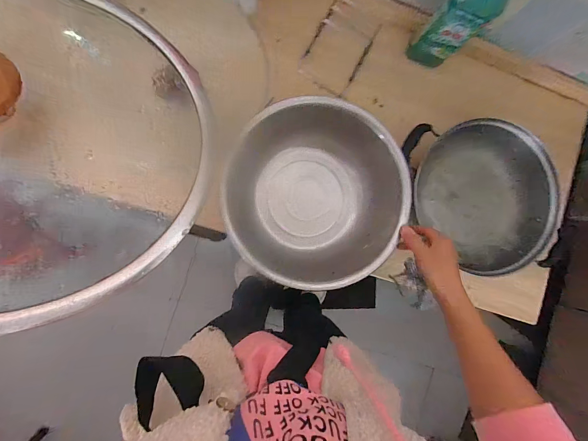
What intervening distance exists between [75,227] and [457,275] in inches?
27.55

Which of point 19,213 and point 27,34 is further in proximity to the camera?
point 19,213

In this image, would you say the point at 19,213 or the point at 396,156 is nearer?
the point at 396,156

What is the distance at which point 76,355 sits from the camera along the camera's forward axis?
108.7cm

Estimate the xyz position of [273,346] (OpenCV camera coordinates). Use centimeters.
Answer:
(-2.5, 15.3, 35.4)

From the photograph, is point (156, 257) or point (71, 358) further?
point (71, 358)

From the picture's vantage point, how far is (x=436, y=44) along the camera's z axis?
500 millimetres

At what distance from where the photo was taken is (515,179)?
52.5cm

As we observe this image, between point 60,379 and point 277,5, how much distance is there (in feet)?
4.522

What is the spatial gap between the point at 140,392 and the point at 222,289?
89.9 cm

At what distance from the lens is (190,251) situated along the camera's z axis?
3.881 feet

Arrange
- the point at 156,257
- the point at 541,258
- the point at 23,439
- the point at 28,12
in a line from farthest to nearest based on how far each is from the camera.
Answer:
the point at 23,439
the point at 541,258
the point at 28,12
the point at 156,257

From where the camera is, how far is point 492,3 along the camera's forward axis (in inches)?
15.97

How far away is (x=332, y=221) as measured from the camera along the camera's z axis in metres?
0.529

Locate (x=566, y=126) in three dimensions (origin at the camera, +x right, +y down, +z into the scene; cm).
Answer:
(54.1, -18.6, 58.0)

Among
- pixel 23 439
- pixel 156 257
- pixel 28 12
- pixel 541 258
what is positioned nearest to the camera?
pixel 156 257

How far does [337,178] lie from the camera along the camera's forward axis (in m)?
0.511

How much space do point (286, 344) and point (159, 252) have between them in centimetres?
19.3

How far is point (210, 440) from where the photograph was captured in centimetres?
17.7

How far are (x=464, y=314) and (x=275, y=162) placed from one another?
14.02 inches

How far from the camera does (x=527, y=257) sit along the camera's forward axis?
0.502 m

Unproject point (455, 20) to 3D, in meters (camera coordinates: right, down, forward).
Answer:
(0.244, -0.303, 0.442)

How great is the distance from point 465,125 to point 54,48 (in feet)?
2.173
